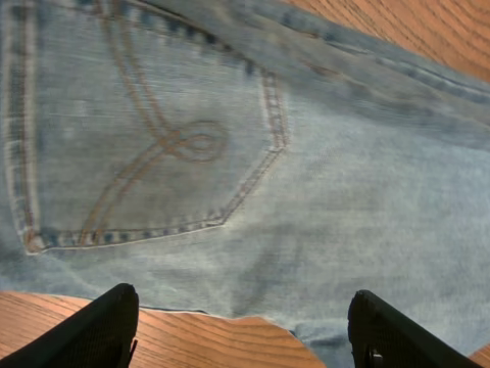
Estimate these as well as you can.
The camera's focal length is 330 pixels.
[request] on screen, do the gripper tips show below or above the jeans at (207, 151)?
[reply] below
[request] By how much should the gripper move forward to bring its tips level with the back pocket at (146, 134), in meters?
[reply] 0.13 meters
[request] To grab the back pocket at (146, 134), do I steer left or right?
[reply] left
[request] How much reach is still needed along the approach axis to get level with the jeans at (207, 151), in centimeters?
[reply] 13 centimeters
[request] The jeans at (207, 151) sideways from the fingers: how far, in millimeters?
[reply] left by 24 millimeters
